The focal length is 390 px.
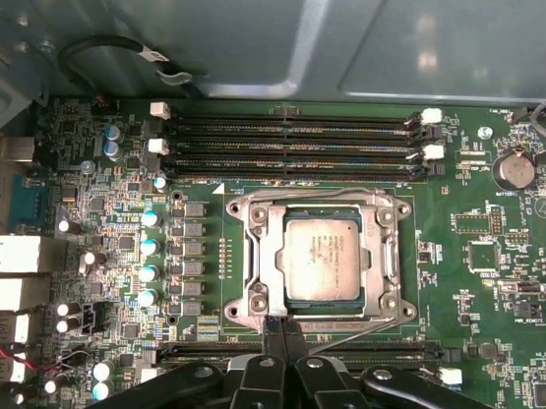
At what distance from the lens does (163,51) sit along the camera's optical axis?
18.5 cm

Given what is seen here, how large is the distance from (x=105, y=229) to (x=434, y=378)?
0.19 m

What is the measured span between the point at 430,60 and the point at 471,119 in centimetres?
6.7

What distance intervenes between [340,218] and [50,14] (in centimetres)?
16.3

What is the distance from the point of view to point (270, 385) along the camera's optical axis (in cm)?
9.5

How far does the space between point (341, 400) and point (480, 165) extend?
19.3 centimetres

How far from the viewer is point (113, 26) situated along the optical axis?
163 millimetres

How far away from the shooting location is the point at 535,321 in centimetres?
22.0

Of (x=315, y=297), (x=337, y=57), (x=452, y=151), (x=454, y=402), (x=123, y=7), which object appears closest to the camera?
(x=454, y=402)

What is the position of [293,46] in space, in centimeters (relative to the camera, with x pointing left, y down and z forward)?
(-1.0, -7.4, 18.2)

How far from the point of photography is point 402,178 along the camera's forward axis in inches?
8.85

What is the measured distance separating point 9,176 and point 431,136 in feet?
0.73

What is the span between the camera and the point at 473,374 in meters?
0.21

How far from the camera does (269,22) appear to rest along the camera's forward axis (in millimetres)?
164

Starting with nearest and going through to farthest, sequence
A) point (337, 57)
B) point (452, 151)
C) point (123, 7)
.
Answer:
point (123, 7) < point (337, 57) < point (452, 151)

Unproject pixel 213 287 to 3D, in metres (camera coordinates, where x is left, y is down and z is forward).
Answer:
(0.032, 0.045, 0.210)

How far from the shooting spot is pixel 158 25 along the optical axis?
16.5cm

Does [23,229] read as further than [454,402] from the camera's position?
Yes

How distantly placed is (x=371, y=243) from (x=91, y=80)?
17.2 centimetres

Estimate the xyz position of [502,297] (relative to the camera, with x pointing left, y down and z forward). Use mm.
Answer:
(-129, 52, 221)

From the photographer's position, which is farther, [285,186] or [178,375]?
[285,186]

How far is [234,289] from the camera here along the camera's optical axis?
211 mm
